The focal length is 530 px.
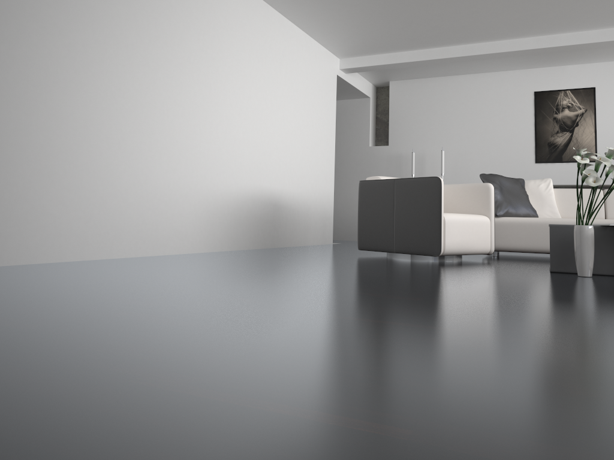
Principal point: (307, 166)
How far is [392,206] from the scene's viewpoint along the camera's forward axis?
4.37m

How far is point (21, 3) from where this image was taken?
2.93 meters

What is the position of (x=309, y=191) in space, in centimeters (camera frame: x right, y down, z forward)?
(3, 29, 627)

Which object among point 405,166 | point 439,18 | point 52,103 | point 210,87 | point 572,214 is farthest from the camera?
point 405,166

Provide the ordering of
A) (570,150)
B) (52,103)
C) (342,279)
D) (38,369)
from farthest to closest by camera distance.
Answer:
(570,150), (52,103), (342,279), (38,369)

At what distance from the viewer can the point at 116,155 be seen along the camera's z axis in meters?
3.54

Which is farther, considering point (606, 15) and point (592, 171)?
point (606, 15)

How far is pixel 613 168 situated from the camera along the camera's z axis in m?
3.21

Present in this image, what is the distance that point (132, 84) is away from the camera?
145 inches

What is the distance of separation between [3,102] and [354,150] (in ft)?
19.8

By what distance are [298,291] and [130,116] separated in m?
2.10

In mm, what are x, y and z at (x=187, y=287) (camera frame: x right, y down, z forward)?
(-492, 499, 2183)

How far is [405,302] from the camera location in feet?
6.34

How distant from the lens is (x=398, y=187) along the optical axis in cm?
434

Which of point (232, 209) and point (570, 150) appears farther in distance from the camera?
point (570, 150)

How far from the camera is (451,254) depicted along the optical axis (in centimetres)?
408

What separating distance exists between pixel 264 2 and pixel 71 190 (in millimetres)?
3005

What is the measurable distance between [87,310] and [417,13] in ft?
15.9

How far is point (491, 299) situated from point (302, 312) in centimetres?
87

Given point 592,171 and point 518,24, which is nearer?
point 592,171

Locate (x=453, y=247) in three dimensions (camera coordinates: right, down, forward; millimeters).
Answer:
(1124, 624, 4064)

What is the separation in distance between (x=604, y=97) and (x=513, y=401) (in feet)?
23.5

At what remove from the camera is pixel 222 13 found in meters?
4.69
